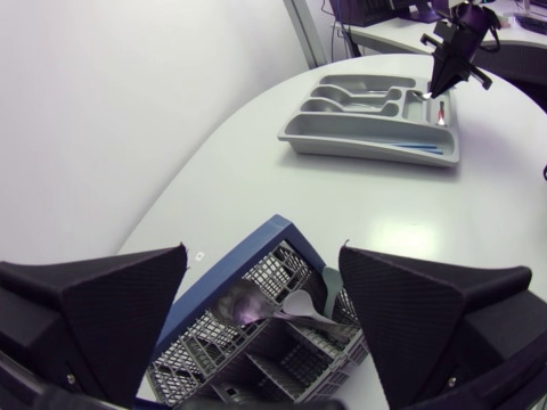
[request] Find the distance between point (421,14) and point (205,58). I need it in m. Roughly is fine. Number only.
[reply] 1.12
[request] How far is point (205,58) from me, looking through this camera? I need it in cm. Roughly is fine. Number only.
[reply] 72
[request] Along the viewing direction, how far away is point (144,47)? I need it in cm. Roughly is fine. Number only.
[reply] 54
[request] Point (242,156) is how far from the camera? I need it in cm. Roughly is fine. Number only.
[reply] 63
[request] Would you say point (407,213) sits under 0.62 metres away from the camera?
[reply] Yes.
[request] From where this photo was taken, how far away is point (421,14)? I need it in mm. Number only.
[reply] 887
